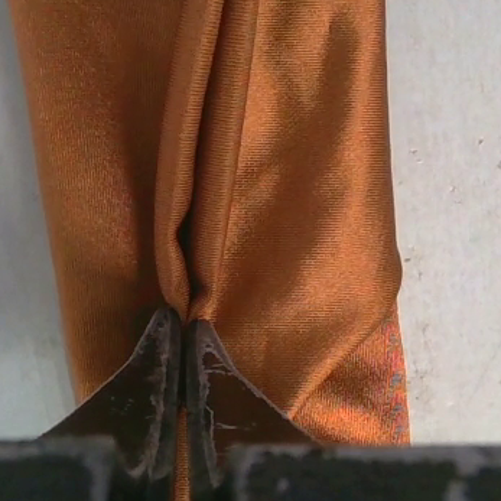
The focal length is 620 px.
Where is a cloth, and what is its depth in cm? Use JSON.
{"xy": [201, 19], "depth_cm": 13.5}
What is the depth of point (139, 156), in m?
0.14
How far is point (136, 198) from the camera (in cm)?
14.0
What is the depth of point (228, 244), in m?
0.15
